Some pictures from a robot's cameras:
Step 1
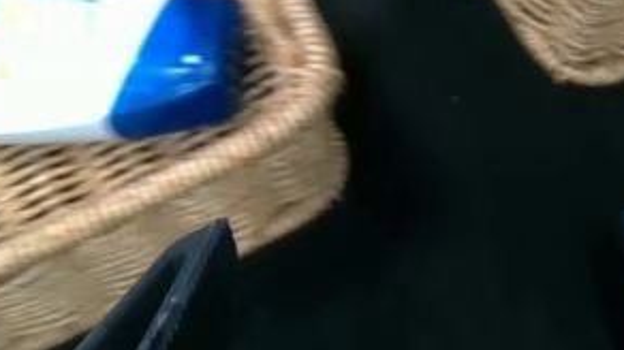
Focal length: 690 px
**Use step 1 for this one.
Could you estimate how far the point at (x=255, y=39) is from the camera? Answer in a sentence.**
The distance from the camera to the point at (x=255, y=39) is 0.258 meters.

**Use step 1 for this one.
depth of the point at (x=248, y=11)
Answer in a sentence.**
The estimated depth of the point at (x=248, y=11) from the camera is 0.261 meters.

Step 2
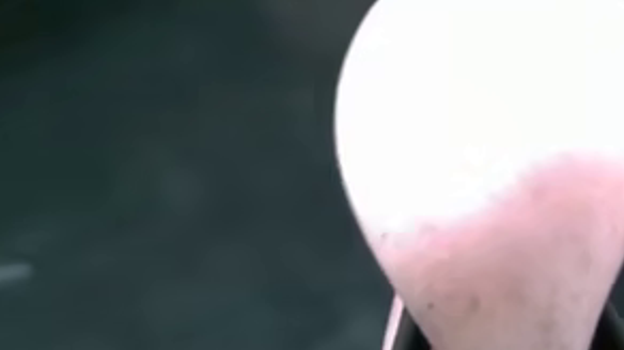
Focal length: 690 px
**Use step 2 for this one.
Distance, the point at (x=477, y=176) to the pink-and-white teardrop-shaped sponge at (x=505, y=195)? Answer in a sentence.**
The actual distance between the point at (x=477, y=176) and the pink-and-white teardrop-shaped sponge at (x=505, y=195) is close to 0.004 meters.

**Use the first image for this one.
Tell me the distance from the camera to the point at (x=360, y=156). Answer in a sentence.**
The point at (x=360, y=156) sits 0.262 meters from the camera.

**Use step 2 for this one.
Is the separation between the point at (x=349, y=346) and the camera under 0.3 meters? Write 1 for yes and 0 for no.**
1

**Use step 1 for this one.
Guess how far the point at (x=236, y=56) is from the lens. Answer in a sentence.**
The z-distance from the camera to the point at (x=236, y=56) is 0.248 meters.

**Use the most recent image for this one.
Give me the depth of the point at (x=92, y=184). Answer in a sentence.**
The estimated depth of the point at (x=92, y=184) from the camera is 0.195 meters.

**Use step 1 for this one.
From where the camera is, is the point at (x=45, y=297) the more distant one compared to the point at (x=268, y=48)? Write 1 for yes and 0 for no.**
0

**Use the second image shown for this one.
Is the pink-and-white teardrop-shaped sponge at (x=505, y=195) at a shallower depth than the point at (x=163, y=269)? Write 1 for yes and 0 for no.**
1

